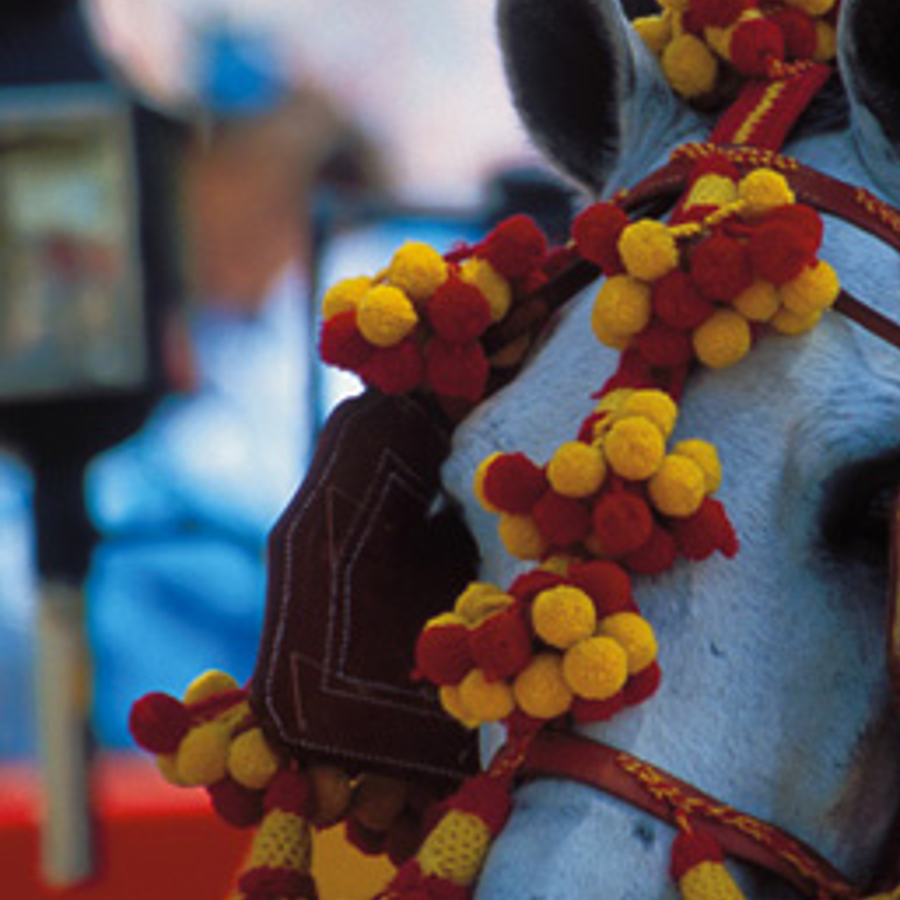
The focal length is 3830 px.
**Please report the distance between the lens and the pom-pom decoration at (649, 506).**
182.7 centimeters

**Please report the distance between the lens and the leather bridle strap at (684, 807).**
179.6 centimeters

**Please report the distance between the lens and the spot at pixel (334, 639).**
198.1 centimeters

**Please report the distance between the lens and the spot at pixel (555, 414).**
191.3 centimeters

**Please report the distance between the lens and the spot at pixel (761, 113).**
199.3 centimeters

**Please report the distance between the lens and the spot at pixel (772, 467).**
186.6 centimeters

